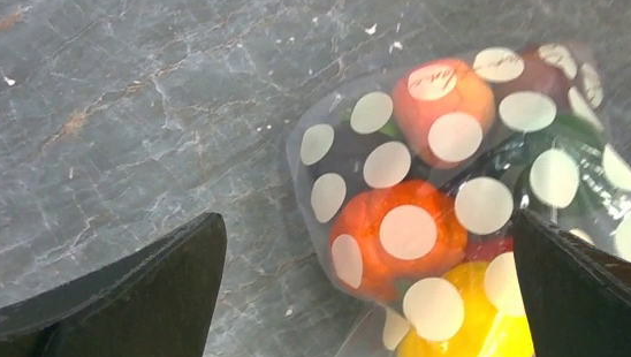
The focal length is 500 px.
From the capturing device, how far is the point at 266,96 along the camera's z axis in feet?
1.24

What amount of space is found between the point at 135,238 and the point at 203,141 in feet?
0.26

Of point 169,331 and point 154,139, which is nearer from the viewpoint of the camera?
point 169,331

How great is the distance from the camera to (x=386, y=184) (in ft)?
0.88

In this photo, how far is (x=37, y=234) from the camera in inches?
13.51

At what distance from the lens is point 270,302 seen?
1.093 feet

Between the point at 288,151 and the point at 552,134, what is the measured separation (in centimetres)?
17.6

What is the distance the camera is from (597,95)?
303 mm

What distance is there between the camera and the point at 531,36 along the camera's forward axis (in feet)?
1.33

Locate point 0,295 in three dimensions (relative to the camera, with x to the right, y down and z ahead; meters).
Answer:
(-0.192, 0.072, 0.331)

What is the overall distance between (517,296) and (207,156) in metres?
0.23

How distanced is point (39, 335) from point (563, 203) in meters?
0.23

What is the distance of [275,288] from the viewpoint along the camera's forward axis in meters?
0.34

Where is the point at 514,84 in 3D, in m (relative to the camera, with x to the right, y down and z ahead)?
(0.111, -0.053, 0.266)

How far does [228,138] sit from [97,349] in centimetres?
28.8

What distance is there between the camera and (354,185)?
0.914ft

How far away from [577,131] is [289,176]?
19.4 centimetres

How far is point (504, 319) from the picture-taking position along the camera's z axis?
0.22 m

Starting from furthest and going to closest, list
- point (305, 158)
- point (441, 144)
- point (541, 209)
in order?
1. point (305, 158)
2. point (441, 144)
3. point (541, 209)

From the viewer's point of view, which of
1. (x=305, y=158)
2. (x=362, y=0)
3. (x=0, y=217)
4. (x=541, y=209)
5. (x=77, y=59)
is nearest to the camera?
(x=541, y=209)

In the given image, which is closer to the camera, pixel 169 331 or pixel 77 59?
pixel 169 331

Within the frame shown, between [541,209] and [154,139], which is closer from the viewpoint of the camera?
[541,209]

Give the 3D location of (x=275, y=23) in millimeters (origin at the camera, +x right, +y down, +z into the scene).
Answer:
(-31, -123, 398)
